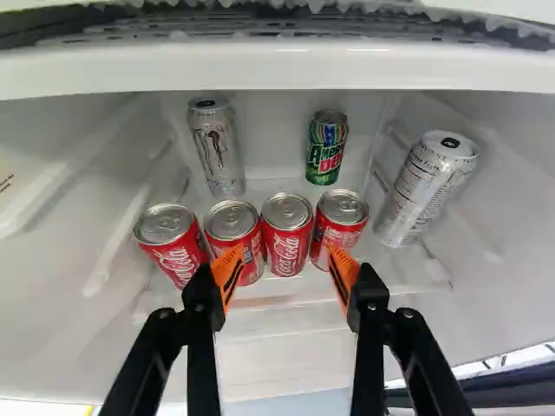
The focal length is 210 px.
Prompt: Give me the depth of the green can near [327, 147].
Response: 339 millimeters

Prompt: How do the red can near [286, 232] and the silver can near [218, 147] compare, which is closer to the camera?
Response: the red can

Prompt: Pixel [350, 48] or pixel [475, 172], farther from camera?
Response: pixel [475, 172]

Prompt: From where the camera is, is pixel [387, 149] the more distant one compared to pixel [349, 200]?
Response: yes

Prompt: Judge whether pixel [463, 173] lies more than 480 millimeters away from the camera.
Response: no

Prompt: Could you estimate how far pixel [173, 175] is from the camera?
Response: 346 millimeters

Prompt: distance the silver can near [218, 147] and the green can near [327, 147]
Response: 171 millimeters

